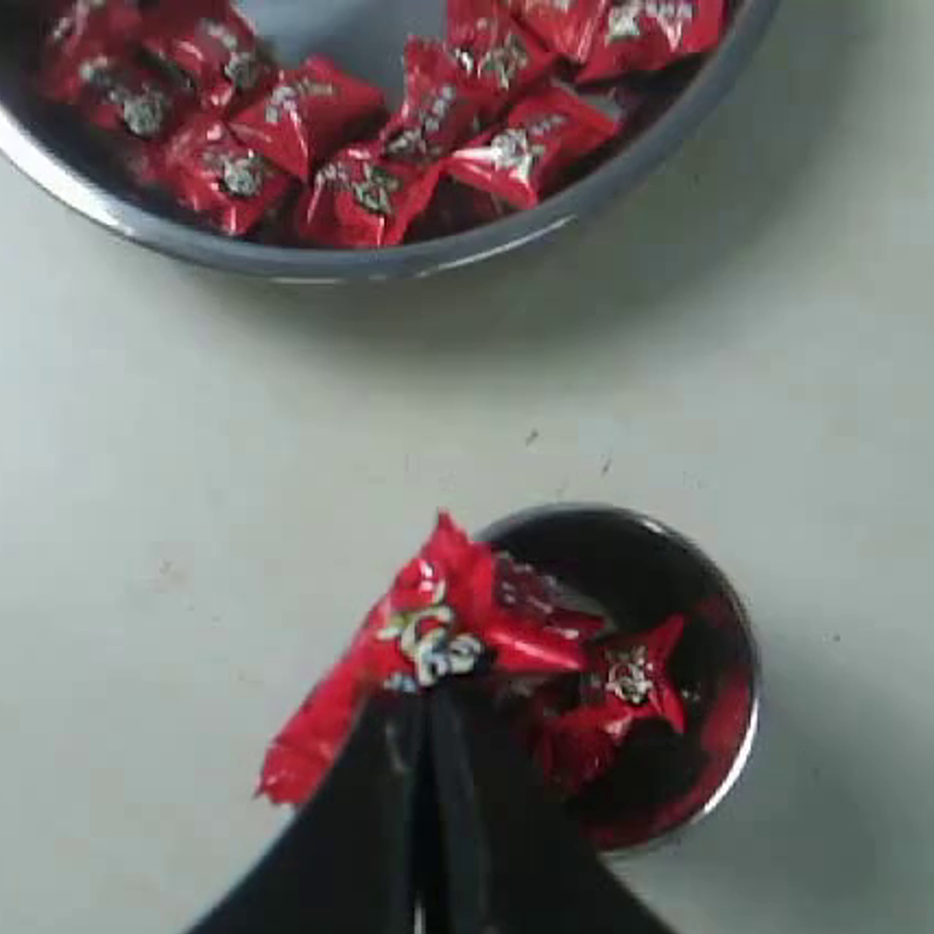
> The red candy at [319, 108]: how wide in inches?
0.9
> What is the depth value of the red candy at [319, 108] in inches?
11.4
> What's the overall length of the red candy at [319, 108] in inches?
1.3
